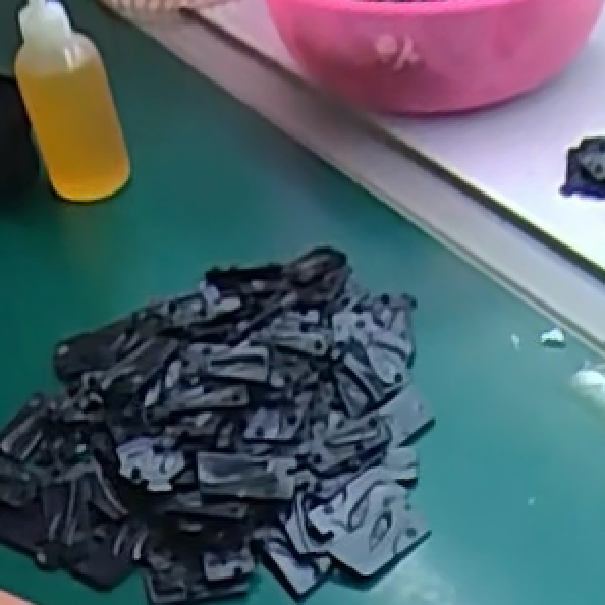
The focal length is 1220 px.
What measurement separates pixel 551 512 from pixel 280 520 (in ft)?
0.300

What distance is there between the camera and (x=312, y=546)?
405 mm

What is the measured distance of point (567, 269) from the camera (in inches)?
19.94

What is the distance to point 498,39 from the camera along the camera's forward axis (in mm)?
528

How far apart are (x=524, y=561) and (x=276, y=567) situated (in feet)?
0.270

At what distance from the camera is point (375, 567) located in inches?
15.64

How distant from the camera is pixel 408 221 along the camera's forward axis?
552 mm

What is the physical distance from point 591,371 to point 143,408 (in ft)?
0.548

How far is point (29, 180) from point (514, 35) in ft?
0.796

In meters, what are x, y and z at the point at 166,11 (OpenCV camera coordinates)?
(-0.074, -0.160, 0.701)

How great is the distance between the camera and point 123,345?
1.598 feet

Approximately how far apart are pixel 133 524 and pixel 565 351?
17.5 centimetres

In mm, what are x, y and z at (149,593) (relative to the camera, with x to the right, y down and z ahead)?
(-51, 97, 404)

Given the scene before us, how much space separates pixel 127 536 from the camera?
41.7cm

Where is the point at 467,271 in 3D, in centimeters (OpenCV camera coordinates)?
(7.0, -1.3, 51.8)

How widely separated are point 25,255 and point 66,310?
3.1 cm

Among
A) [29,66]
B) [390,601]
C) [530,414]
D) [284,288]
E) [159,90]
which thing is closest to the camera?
[390,601]

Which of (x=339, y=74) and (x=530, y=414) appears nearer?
(x=530, y=414)

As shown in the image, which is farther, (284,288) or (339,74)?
(339,74)

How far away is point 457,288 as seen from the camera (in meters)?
0.509

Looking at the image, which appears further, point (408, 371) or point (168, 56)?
point (168, 56)

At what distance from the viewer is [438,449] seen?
43.6cm

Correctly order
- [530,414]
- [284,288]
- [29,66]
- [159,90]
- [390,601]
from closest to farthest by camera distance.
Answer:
1. [390,601]
2. [530,414]
3. [284,288]
4. [29,66]
5. [159,90]
